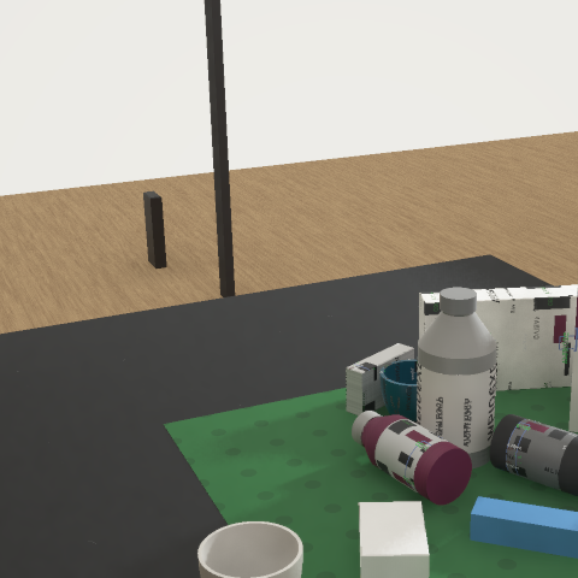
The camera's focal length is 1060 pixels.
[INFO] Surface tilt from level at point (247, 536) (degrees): 86
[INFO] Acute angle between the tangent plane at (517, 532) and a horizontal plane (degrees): 90
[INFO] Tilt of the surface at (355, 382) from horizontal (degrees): 90
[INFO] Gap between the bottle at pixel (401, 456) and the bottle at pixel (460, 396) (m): 0.004
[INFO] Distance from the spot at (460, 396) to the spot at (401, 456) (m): 0.071
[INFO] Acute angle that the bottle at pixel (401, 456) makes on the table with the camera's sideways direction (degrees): 57
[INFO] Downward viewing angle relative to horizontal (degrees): 19
